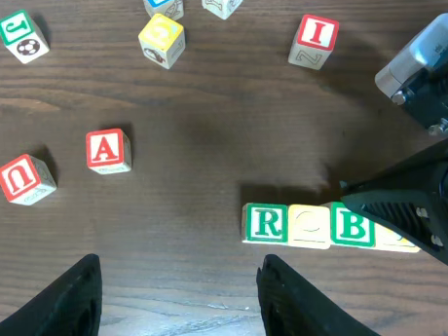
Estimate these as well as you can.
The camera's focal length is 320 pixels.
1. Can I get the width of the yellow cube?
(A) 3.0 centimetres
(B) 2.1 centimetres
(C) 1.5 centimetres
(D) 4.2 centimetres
(D) 4.2 centimetres
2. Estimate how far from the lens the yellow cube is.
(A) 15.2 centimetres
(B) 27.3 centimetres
(B) 27.3 centimetres
